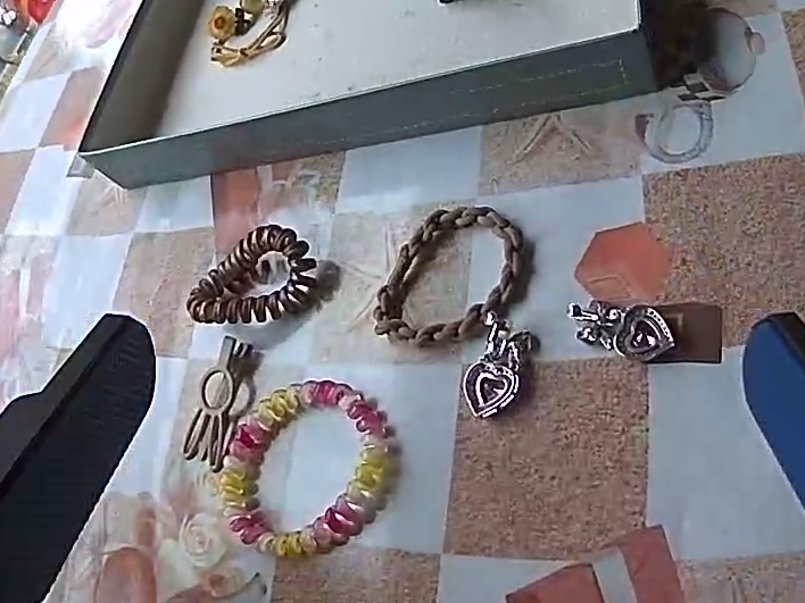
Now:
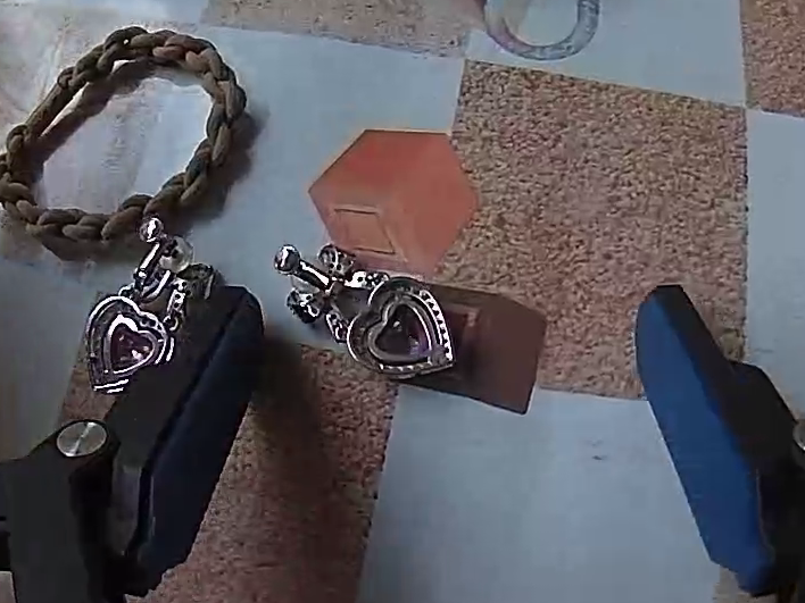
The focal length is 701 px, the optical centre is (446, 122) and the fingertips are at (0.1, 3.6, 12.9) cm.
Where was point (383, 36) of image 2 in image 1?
[591, 175]
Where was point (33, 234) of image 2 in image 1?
[414, 344]
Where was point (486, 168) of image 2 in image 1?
[669, 234]
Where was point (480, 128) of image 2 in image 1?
[660, 213]
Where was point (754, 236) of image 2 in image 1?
out of view
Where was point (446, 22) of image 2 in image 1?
[625, 155]
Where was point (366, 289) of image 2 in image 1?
[618, 318]
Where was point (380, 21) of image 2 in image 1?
[586, 166]
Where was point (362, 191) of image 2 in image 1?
[603, 267]
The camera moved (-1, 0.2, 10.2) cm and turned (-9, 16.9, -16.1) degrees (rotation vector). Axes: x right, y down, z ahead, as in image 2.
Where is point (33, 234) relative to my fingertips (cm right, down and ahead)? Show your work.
Match in image 1: (414, 344)
Lens distortion: too large to triangulate
Depth by eye ≈ 12.4 cm
Right of the camera ≈ -8.4 cm
Down from the camera ≈ 2.3 cm
Offset = (right, down, depth) − fingertips = (-8.4, 2.3, 12.4) − (0.1, 3.6, 12.9) = (-8.5, -1.3, -0.5) cm
If I closed now, would that point be between the fingertips? no
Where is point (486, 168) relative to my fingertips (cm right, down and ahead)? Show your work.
Match in image 1: (669, 234)
Lens distortion: too large to triangulate
Depth by eye ≈ 14.0 cm
Right of the camera = (x − centre x) × depth ÷ focal length = (486 − 446) × 14.0 ÷ 701 = 0.8 cm
Down from the camera = (y − centre y) × depth ÷ focal length = (168 − 122) × 14.0 ÷ 701 = 0.9 cm
Offset = (right, down, depth) − fingertips = (0.8, 0.9, 14.0) − (0.1, 3.6, 12.9) = (0.7, -2.7, 1.1) cm
If I closed now, would that point be between the fingertips? no
